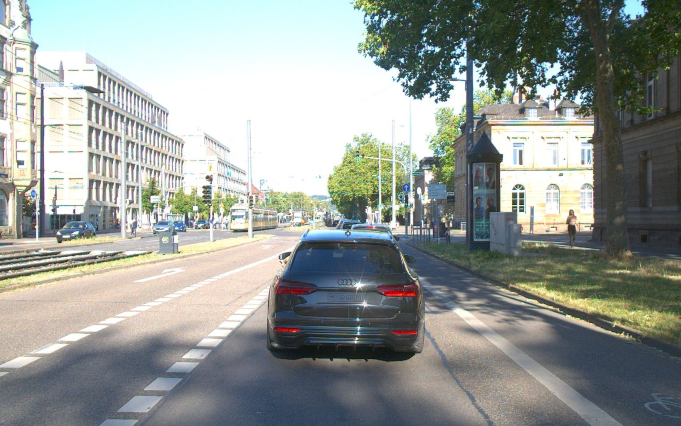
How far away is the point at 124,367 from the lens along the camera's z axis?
6828 mm

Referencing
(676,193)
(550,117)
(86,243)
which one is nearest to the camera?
(676,193)

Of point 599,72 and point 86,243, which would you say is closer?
point 599,72

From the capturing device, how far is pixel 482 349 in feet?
26.6

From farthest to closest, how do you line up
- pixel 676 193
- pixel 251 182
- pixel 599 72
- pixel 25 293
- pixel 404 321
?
pixel 251 182
pixel 676 193
pixel 599 72
pixel 25 293
pixel 404 321

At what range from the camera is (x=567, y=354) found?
766 cm

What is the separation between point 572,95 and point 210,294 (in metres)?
18.0

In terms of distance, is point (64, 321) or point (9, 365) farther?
point (64, 321)

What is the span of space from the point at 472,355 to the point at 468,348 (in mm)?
561

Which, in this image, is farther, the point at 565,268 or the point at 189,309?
the point at 565,268

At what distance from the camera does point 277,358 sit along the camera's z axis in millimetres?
6794

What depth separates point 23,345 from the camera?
7.92 m

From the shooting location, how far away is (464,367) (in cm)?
711

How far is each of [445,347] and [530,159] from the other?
57.9 meters

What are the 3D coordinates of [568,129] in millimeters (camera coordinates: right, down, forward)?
(22354, -7762, 62934)

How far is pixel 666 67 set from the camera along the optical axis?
27.8 m

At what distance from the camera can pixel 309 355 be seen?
684 cm

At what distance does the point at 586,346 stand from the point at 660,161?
23214 millimetres

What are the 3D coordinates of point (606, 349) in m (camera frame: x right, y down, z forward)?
(3.33, 1.62, 8.02)

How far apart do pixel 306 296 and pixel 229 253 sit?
74.7ft

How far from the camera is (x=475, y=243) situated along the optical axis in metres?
29.5

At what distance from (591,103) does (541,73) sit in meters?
3.22

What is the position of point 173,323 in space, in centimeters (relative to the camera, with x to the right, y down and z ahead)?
(-249, 157, 967)
